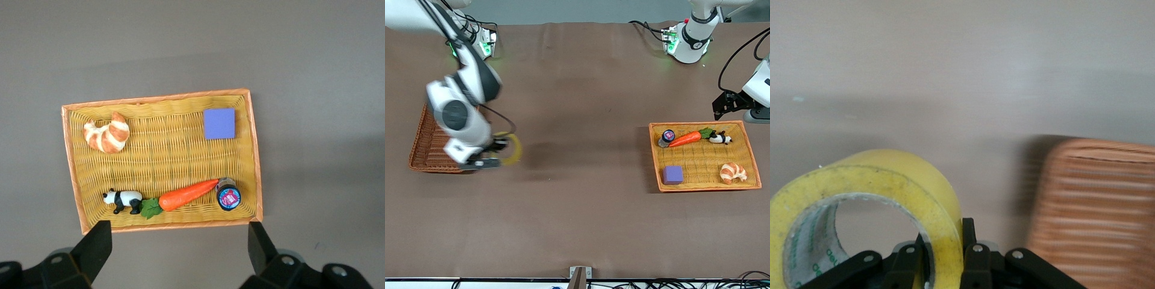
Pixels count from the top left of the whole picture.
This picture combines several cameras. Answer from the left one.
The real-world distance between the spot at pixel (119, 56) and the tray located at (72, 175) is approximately 284 mm.
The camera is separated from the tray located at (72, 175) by 491 mm.
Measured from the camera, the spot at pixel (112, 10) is 521 mm away.
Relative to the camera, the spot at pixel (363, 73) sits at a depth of 524 mm.
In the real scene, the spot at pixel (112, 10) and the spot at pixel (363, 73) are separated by 585 mm, point to point.
